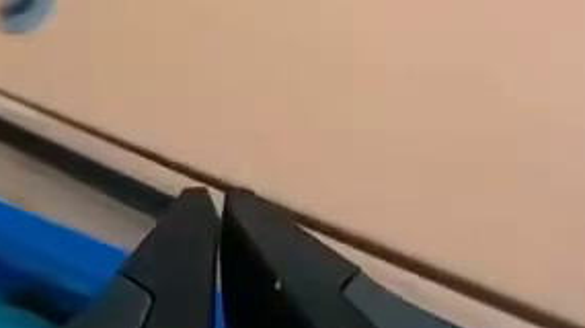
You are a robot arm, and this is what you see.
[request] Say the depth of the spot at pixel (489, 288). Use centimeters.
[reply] Approximately 47.3 centimeters
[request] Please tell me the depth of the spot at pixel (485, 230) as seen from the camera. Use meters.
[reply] Approximately 0.488 meters
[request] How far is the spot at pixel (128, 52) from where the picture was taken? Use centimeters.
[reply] Approximately 62.2 centimeters
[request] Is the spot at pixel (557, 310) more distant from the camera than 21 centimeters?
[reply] Yes
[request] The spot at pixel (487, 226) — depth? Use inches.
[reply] Approximately 19.3 inches
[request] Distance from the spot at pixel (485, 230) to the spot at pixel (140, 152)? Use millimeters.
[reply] Approximately 280 millimeters
